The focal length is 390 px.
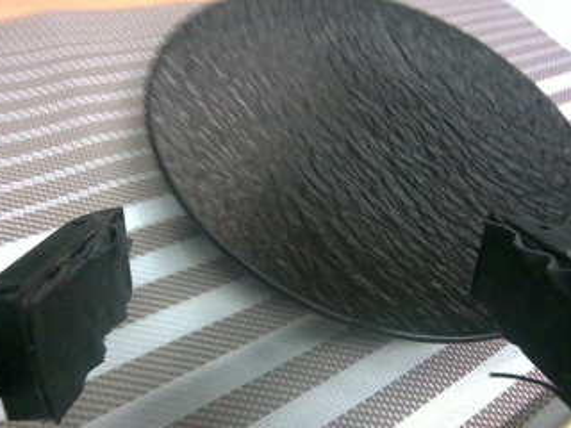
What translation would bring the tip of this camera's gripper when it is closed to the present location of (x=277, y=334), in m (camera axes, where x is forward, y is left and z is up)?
(0.021, 0.007, -0.034)

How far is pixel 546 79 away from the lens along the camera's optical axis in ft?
0.906

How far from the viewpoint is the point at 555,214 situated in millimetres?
175

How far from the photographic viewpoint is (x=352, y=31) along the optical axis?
0.225 meters

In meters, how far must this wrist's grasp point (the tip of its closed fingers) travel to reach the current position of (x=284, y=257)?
0.020

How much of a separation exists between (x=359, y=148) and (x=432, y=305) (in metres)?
0.081

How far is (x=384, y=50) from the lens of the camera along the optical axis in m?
0.225

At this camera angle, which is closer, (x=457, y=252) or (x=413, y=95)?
(x=457, y=252)

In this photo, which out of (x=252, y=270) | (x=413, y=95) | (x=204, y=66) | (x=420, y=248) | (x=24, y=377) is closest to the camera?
(x=24, y=377)

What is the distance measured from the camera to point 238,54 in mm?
192

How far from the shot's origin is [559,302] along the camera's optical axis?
0.237 ft

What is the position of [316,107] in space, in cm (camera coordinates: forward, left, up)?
(19.2, -1.5, 5.2)

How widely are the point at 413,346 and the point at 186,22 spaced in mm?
175

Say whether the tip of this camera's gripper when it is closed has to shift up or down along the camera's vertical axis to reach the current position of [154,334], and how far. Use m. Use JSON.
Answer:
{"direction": "down", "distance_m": 0.032}

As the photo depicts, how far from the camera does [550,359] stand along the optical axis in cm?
7.4

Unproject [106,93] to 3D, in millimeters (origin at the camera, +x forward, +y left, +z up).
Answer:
(180, 85, 57)

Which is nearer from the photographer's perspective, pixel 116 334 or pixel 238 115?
pixel 116 334

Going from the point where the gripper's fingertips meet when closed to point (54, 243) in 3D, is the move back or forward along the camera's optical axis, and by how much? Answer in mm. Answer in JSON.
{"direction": "back", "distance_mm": 40}

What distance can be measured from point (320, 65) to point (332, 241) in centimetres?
10.9

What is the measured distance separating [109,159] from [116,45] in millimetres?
82

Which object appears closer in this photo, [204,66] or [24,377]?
[24,377]

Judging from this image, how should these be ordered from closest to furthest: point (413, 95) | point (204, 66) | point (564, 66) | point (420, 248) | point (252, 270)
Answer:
point (252, 270) < point (420, 248) < point (204, 66) < point (413, 95) < point (564, 66)

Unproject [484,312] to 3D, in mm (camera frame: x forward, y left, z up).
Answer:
(136, -68, -34)

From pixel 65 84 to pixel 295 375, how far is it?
0.541ft

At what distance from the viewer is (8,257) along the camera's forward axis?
0.419 feet

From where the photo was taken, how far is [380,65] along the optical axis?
0.220 m

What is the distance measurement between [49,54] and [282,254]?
0.160 metres
